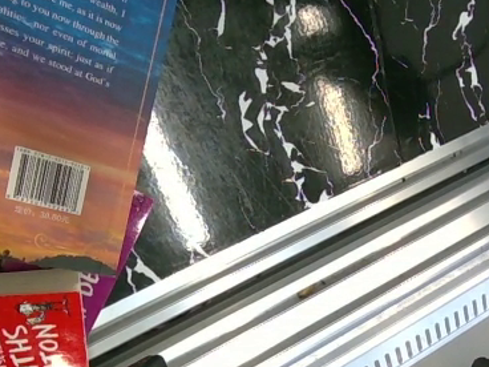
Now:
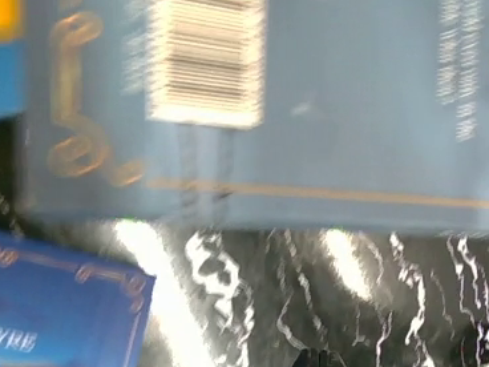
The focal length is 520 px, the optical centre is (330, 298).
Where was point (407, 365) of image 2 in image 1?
[451, 66]
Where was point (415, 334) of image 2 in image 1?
[462, 31]
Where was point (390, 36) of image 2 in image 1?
out of view
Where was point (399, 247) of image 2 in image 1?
out of view
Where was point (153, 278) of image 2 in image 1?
out of view
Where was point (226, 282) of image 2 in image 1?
out of view
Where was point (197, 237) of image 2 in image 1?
out of view
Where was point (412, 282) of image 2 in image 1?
out of view
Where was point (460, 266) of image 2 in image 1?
out of view
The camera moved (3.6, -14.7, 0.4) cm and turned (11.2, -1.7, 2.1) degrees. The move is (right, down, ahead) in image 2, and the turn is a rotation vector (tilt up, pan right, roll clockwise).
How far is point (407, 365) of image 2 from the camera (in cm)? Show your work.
In image 1: (451, 66)
Lens distortion: small
With the camera's turn undone = (451, 66) rotated by (-11.2, 1.7, -2.1) degrees = (453, 174)
Parallax in y = 174 - 365 = -191 px
Pixels from centre = 174 - 298 = -124 px
Depth = (focal length * move down - pixels from centre * move ahead) / parallax = (520 * (-14.7) - (-124) * 0.4) / (-191) = (-7644 - (-49.6)) / (-191) = -7594.4 / (-191) = 39.8 cm
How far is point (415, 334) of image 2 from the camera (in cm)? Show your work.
In image 1: (462, 31)
Lens distortion: small
With the camera's turn undone = (462, 31) rotated by (-11.2, 1.7, -2.1) degrees = (460, 143)
Parallax in y = 143 - 334 = -191 px
Pixels from centre = 143 - 298 = -155 px
Depth = (focal length * move down - pixels from centre * move ahead) / parallax = (520 * (-14.7) - (-155) * 0.4) / (-191) = (-7644 - (-62)) / (-191) = -7582 / (-191) = 39.7 cm
